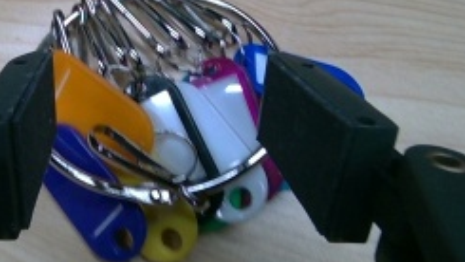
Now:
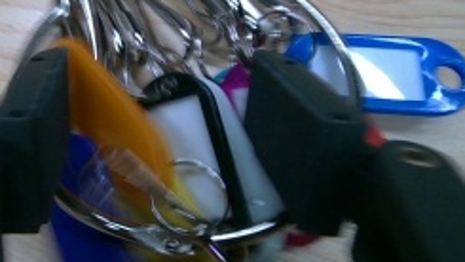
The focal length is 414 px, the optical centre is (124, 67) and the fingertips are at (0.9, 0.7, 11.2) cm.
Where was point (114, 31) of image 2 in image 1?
[101, 42]
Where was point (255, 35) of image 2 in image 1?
[208, 44]
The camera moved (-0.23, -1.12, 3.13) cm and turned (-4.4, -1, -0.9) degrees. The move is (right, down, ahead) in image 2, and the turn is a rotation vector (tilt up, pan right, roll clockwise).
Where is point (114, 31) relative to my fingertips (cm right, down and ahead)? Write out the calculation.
Match in image 1: (101, 42)
Lens distortion: small
Without the rotation = (101, 42) rotated by (4.4, 1, 0.9) degrees = (109, 10)
Parallax in y = 10 - 31 = -21 px
Pixels from centre = 10 - 67 = -57 px
Depth = (focal length * move down - pixels from centre * move ahead) / parallax = (414 * (-1.12) - (-57) * 3.13) / (-21) = (-463.68 - (-178.41)) / (-21) = -285.27 / (-21) = 13.6 cm
Right of the camera = (x - centre x) * depth / focal length = (114 - 124) * 13.6 / 414 = -0.3 cm
Down from the camera = (y - centre y) * depth / focal length = (31 - 67) * 13.6 / 414 = -1.2 cm
Offset = (right, down, depth) - fingertips = (-0.3, -1.2, 13.6) - (0.9, 0.7, 11.2) = (-1.2, -1.9, 2.4) cm
If I closed now, would that point be between the fingertips? no
